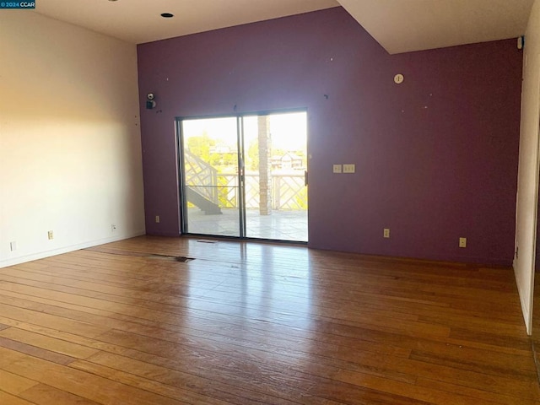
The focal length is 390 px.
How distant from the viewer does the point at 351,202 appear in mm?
5328

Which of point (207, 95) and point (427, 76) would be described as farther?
point (207, 95)

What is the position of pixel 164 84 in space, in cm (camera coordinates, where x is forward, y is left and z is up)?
(649, 173, 194)

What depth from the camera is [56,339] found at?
2875mm

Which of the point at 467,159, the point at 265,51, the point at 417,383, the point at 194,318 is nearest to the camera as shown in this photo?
the point at 417,383

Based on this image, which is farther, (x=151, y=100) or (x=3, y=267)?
(x=151, y=100)

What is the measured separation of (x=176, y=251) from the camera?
18.5 feet

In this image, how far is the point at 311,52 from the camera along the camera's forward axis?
5352 millimetres

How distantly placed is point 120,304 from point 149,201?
139 inches

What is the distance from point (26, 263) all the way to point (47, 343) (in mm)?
2704

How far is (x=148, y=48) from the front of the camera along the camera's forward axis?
653cm

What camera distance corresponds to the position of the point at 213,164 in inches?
254

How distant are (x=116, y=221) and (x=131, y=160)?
106 centimetres

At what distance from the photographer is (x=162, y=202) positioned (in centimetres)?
678

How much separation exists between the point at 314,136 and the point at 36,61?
149 inches

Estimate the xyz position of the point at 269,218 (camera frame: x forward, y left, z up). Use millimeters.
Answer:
(7035, 8, -294)

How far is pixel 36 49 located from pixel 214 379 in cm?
496

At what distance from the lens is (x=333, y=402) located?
2.06m

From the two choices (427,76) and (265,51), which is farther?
(265,51)

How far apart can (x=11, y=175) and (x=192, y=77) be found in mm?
2907

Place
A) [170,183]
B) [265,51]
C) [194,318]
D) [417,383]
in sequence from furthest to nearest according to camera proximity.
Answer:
1. [170,183]
2. [265,51]
3. [194,318]
4. [417,383]

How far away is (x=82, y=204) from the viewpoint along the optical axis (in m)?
5.87

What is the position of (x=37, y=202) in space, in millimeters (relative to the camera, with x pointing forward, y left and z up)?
(5234, 3088, 6)
